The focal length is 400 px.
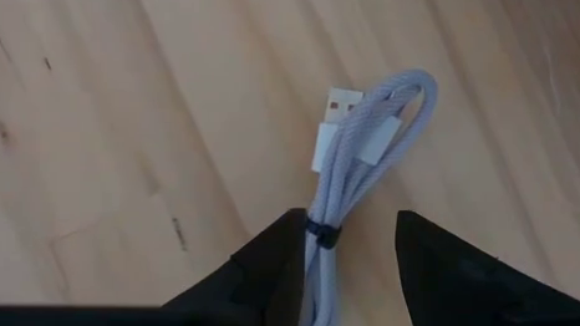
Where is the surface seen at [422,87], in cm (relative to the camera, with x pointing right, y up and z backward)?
(4.3, 2.4, -12.6)

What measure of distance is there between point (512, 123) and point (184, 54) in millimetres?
117

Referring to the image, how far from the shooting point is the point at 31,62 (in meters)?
0.152

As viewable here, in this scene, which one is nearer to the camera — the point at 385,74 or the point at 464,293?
the point at 464,293

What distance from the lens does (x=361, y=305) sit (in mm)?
140

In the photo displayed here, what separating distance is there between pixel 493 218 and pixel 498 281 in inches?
3.14

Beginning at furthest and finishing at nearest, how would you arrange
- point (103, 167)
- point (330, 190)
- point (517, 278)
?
1. point (103, 167)
2. point (330, 190)
3. point (517, 278)

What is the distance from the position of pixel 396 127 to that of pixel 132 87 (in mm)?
94

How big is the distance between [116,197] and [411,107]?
10.9 centimetres

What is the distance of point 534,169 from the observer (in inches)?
5.23

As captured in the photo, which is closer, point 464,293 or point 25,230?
point 464,293

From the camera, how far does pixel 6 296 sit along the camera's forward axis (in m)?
0.154

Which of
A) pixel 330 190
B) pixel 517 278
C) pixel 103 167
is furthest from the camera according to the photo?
pixel 103 167

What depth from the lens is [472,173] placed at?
0.443 feet

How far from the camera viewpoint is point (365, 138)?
124 mm

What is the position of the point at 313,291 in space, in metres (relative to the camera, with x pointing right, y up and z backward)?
(0.008, -0.043, -0.135)

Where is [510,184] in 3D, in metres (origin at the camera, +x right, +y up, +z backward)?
(0.077, -0.008, -0.134)

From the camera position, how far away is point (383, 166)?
127 mm

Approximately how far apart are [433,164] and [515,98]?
0.036 m

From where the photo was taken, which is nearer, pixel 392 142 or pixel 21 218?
pixel 392 142

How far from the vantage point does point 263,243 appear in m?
0.083

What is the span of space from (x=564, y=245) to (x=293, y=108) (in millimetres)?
106

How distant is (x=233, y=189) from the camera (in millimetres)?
144
